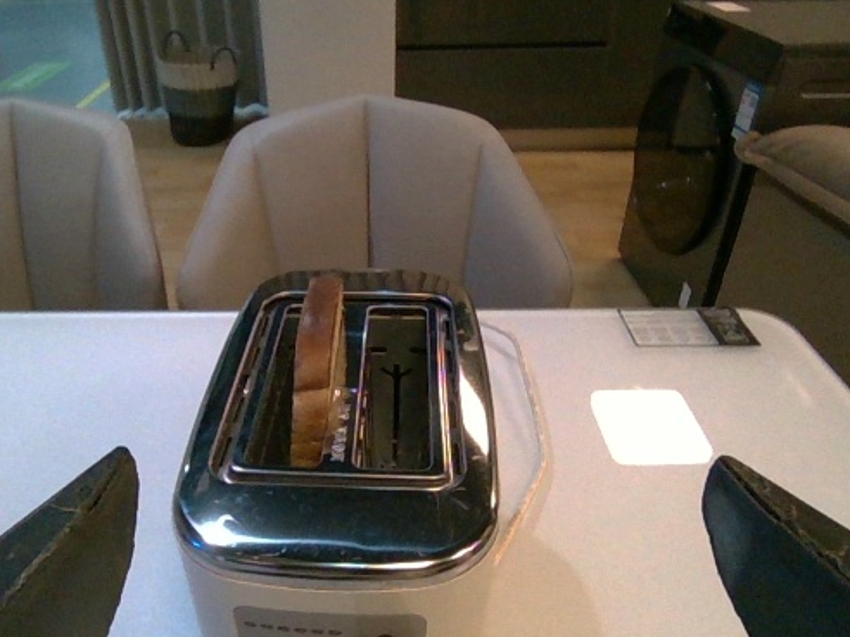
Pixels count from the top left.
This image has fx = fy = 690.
How far am I from the bread near [315, 368], measured at the fingertips? -> 247mm.
What's the straight-line gap from fingertip to the toaster near [337, 556]? -> 197mm.
